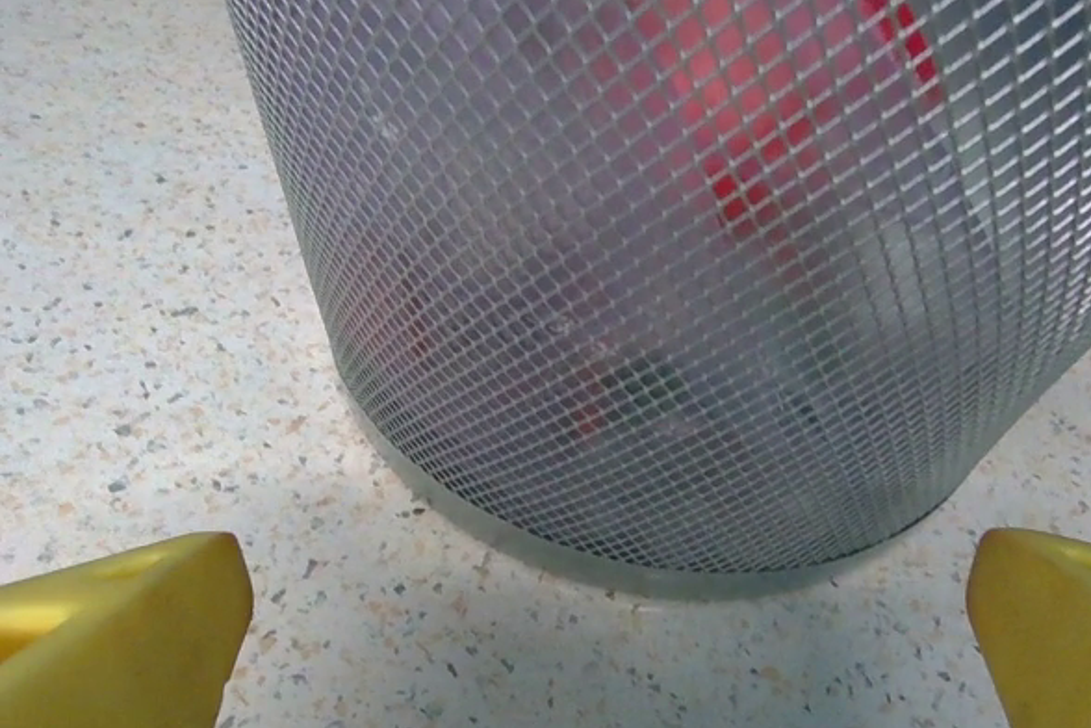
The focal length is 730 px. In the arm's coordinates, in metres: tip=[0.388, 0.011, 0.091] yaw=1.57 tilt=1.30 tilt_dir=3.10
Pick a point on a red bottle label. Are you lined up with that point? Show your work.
Red bottle label: at (798, 91)
Where the gripper would land if lowered straight down: below the image
Gap right in the image: about 0.015 m
Gap up in the image: about 0.029 m
Image right, in the arm's axes = (cos(yaw), sin(yaw)) = (cos(1.57), sin(1.57)) = (0.001, 1.000)
Image up, in the arm's axes = (-sin(yaw), cos(yaw)) = (-1.000, 0.001)
Move = gap right * image right + gap up * image up = 0.015 * (0.001, 1.000) + 0.029 * (-1.000, 0.001) = (-0.029, 0.015) m
Target = tip + move = (0.388, 0.011) + (-0.029, 0.015) = (0.359, 0.026) m
Distance to move = sqrt((-0.029)^2 + 0.015^2) = 0.033 m
Lined up (within 0.02 m)? 0.033 >= 0.02, so no
